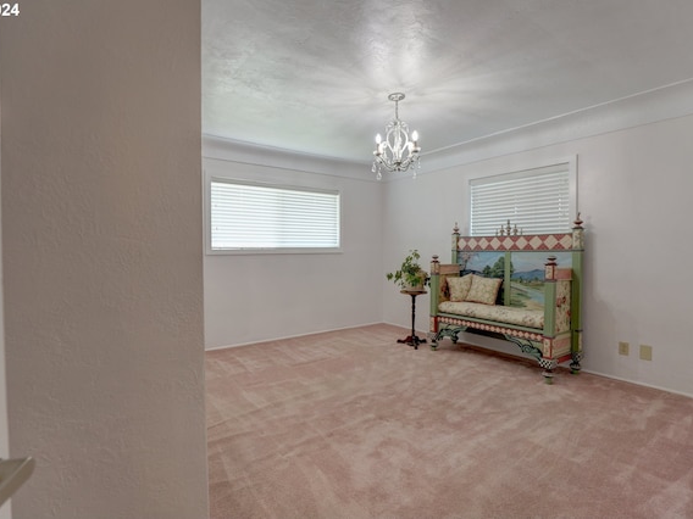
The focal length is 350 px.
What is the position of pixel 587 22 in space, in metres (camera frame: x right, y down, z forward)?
(1.41, -1.38, 2.03)

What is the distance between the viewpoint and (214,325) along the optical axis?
4.36 metres

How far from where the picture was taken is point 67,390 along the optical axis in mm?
764

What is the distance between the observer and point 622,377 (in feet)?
10.7

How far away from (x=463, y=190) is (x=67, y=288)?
452 centimetres

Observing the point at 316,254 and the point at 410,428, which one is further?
the point at 316,254

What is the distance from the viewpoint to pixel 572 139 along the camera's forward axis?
11.8ft

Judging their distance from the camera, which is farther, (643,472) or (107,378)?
(643,472)

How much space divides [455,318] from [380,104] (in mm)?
2475

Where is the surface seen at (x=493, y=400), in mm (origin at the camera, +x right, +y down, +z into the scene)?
(1194, 1141, 2829)

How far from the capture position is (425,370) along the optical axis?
11.5 feet

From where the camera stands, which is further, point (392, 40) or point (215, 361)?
point (215, 361)

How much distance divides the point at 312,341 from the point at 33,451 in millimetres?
4064

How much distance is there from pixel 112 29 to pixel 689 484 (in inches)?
119

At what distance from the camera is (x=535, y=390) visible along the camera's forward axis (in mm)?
3030

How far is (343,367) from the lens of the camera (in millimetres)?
3661

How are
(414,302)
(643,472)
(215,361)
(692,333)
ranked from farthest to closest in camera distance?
(414,302), (215,361), (692,333), (643,472)

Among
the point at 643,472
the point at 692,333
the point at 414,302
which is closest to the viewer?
the point at 643,472

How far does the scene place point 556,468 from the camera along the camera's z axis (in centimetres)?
193

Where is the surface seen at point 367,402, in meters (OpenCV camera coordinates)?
(0.17, 1.14, 2.80)

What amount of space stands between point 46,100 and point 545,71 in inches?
118

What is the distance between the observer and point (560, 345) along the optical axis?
333 centimetres

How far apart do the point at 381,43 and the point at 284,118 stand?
1.60 meters
